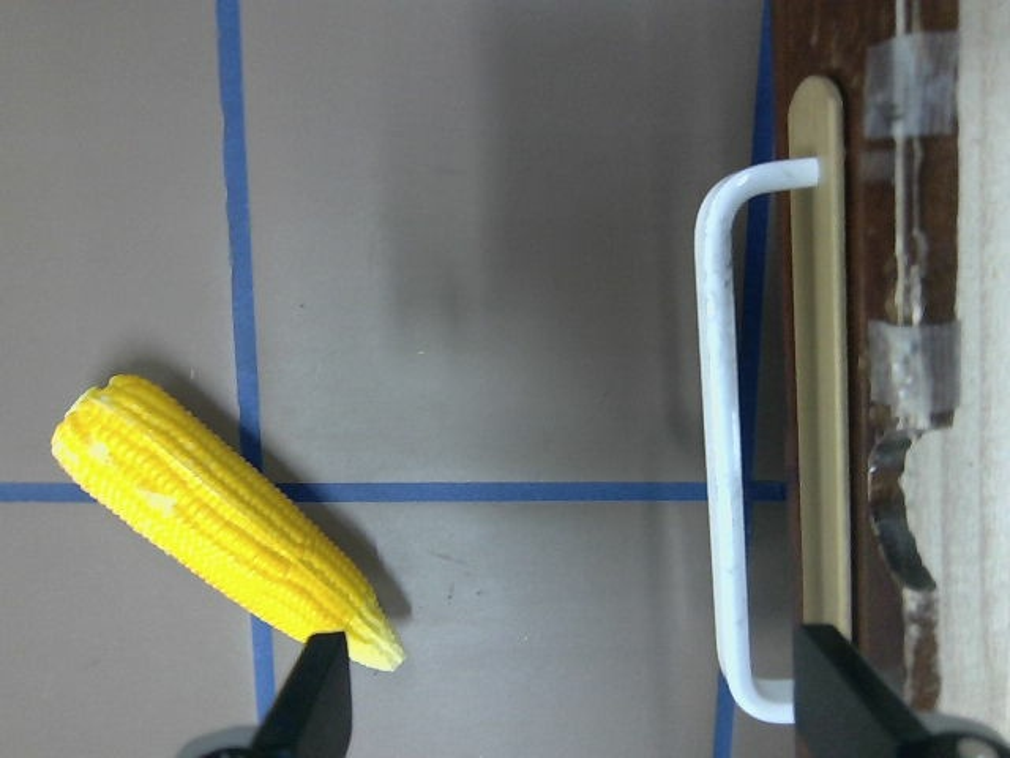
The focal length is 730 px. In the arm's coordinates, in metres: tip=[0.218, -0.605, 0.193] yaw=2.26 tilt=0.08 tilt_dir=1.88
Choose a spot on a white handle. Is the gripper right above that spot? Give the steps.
White handle: at (718, 457)
Going straight down, the gripper lands at: (507, 441)
Gap right in the picture: about 0.053 m
Gap up in the picture: about 0.026 m (measured parallel to the ground, though from here the point appears below the landing spot)
Picture right, in the arm's axes = (cos(yaw), sin(yaw)) = (cos(2.26), sin(2.26)) = (-0.636, 0.772)
Picture up, in the arm's axes = (-sin(yaw), cos(yaw)) = (-0.772, -0.636)
Move = gap right * picture right + gap up * picture up = 0.053 * (-0.636, 0.772) + 0.026 * (-0.772, -0.636) = (-0.054, 0.024) m
Goal = tip + move = (0.218, -0.605) + (-0.054, 0.024) = (0.164, -0.581) m
Length of the move = sqrt((-0.054)^2 + 0.024^2) = 0.059 m
Lined up (within 0.02 m)? 0.059 >= 0.02, so no
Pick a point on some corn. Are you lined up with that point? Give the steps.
Corn: at (221, 536)
Going straight down, the gripper lands at: (507, 441)
Gap right in the picture: about -0.125 m
Gap up in the picture: about -0.028 m
Picture right, in the arm's axes = (cos(yaw), sin(yaw)) = (cos(2.26), sin(2.26)) = (-0.636, 0.772)
Picture up, in the arm's axes = (-sin(yaw), cos(yaw)) = (-0.772, -0.636)
Move = gap right * picture right + gap up * picture up = -0.125 * (-0.636, 0.772) + (-0.028) * (-0.772, -0.636) = (0.101, -0.079) m
Goal = tip + move = (0.218, -0.605) + (0.101, -0.079) = (0.319, -0.684) m
Length of the move = sqrt(0.101^2 + (-0.079)^2) = 0.128 m
Lined up (within 0.02 m)? 0.128 >= 0.02, so no
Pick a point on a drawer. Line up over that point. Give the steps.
Drawer: at (966, 599)
Going straight down, the gripper lands at: (507, 441)
Gap right in the picture: about 0.106 m
Gap up in the picture: about -0.004 m
Picture right, in the arm's axes = (cos(yaw), sin(yaw)) = (cos(2.26), sin(2.26)) = (-0.636, 0.772)
Picture up, in the arm's axes = (-sin(yaw), cos(yaw)) = (-0.772, -0.636)
Move = gap right * picture right + gap up * picture up = 0.106 * (-0.636, 0.772) + (-0.004) * (-0.772, -0.636) = (-0.064, 0.084) m
Goal = tip + move = (0.218, -0.605) + (-0.064, 0.084) = (0.154, -0.521) m
Length of the move = sqrt((-0.064)^2 + 0.084^2) = 0.106 m
Lined up to begin with (within 0.02 m)? 0.106 >= 0.02, so no
